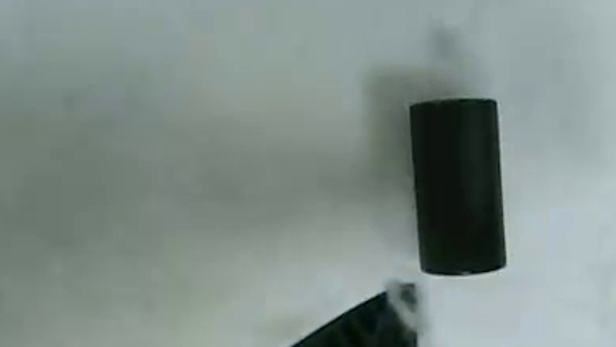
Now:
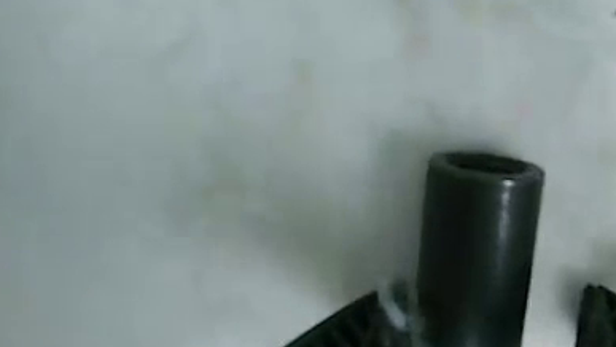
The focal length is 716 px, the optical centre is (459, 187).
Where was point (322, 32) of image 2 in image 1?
out of view
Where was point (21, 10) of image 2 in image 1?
out of view
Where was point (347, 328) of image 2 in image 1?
on the gripper
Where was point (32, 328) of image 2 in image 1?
out of view
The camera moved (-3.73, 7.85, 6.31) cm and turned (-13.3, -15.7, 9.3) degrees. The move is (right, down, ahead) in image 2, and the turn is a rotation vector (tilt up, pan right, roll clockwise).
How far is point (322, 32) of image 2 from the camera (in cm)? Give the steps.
Same point in image 1: out of view, so can't triangulate
Estimated depth ≈ 10.6 cm
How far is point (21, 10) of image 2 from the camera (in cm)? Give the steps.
Same point in image 1: out of view, so can't triangulate
Estimated depth ≈ 10.3 cm
